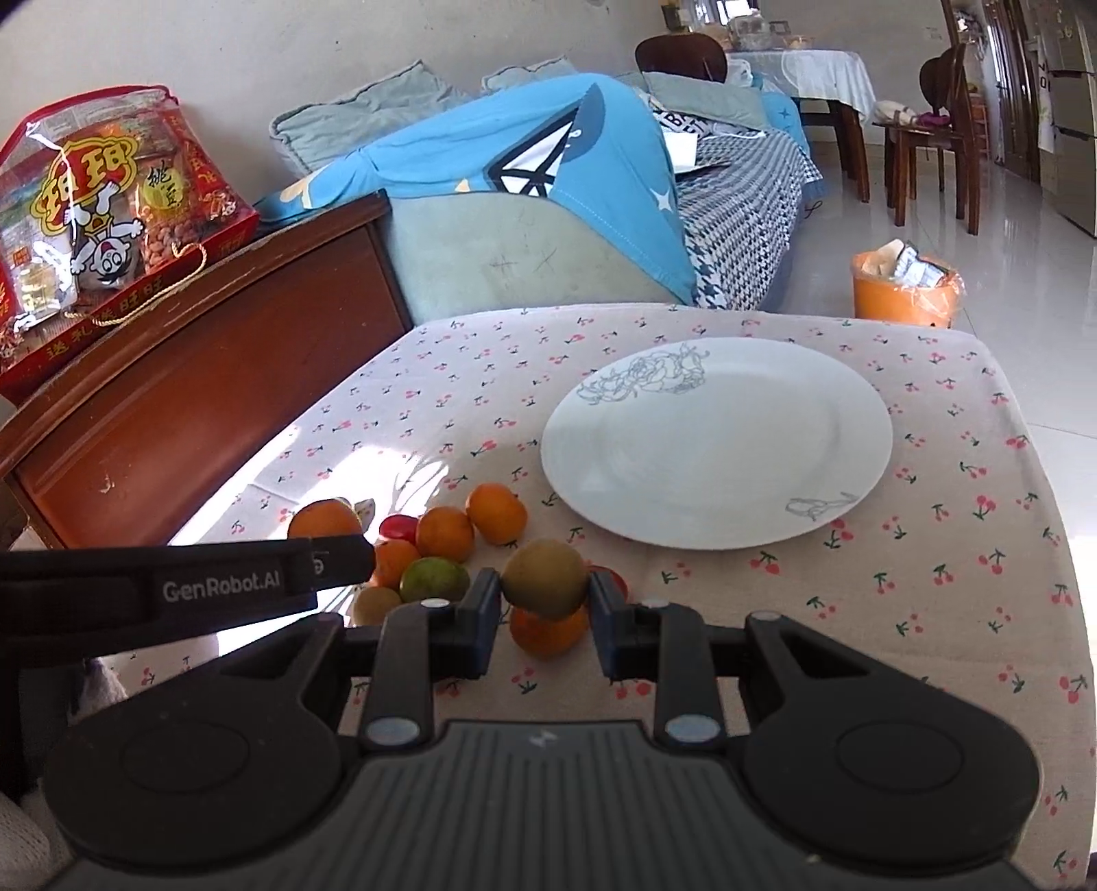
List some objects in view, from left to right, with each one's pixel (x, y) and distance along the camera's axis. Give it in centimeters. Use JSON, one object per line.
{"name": "light green pillow", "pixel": [309, 136], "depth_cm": 61.7}
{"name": "green fruit", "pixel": [371, 604], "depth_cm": 22.9}
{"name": "orange fruit", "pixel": [392, 557], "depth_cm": 24.8}
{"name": "red fruit", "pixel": [395, 526], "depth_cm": 27.6}
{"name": "green fruit", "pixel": [430, 577], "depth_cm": 22.8}
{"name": "orange fruit", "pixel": [447, 532], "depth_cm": 25.5}
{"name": "orange fruit", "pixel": [493, 509], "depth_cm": 25.7}
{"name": "light green pillow", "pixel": [511, 76], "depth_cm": 96.8}
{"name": "orange fruit", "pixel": [541, 638], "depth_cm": 19.7}
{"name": "green fruit", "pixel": [548, 579], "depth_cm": 12.8}
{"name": "blue blanket", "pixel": [586, 144], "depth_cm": 37.1}
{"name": "brown wooden chair", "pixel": [695, 55], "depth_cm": 145.7}
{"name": "light green pillow", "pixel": [722, 102], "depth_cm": 137.8}
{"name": "white plate", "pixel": [729, 443], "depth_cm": 27.9}
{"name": "orange trash bin", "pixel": [875, 297], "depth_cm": 62.9}

